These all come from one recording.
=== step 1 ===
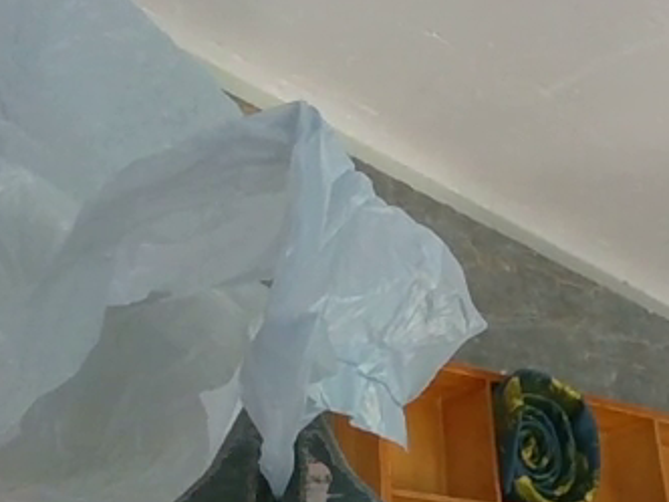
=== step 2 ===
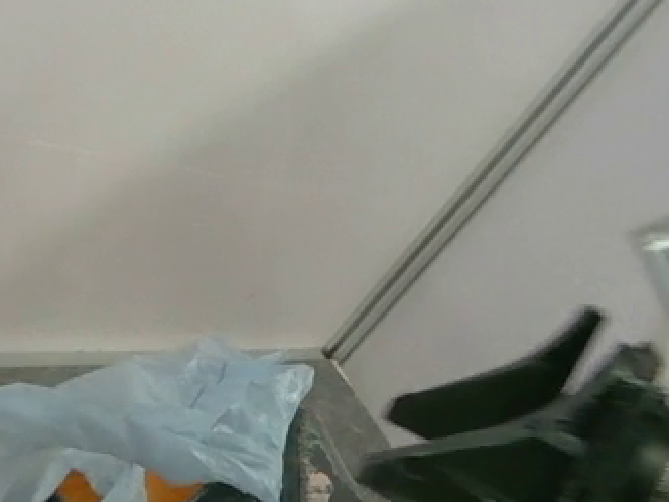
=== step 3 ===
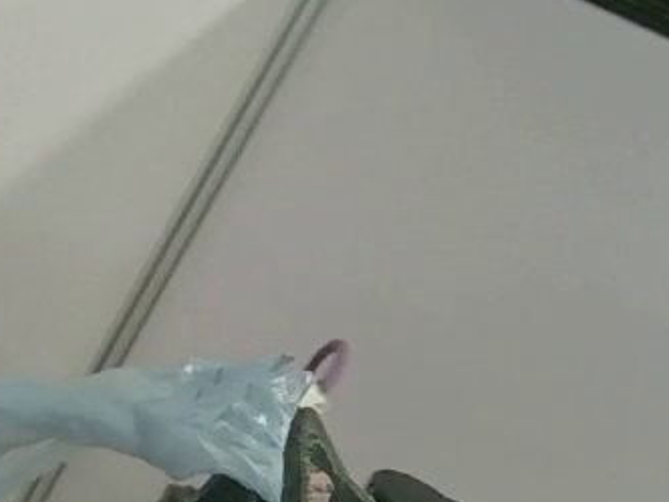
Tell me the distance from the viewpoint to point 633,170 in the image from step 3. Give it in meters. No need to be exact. around 0.90 meters
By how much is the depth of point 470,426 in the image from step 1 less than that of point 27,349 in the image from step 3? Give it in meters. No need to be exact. 0.44 meters
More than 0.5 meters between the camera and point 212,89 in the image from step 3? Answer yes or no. yes
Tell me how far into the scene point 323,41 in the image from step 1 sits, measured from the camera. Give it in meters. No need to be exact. around 0.60 meters
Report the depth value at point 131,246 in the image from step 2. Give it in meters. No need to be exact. around 0.84 meters
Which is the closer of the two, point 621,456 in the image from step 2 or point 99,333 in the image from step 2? point 621,456 in the image from step 2
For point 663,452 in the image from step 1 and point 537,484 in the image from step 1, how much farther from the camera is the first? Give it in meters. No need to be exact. around 0.16 meters
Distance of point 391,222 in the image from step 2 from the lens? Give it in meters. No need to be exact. around 1.06 meters
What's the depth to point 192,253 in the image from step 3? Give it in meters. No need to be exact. around 1.09 meters
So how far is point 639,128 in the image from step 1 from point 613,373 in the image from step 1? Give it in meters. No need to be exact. around 0.20 meters
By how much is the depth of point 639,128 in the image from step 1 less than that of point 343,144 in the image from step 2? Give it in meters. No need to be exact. 0.26 meters
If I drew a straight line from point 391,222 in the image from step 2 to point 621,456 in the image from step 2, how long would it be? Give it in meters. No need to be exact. around 0.72 meters
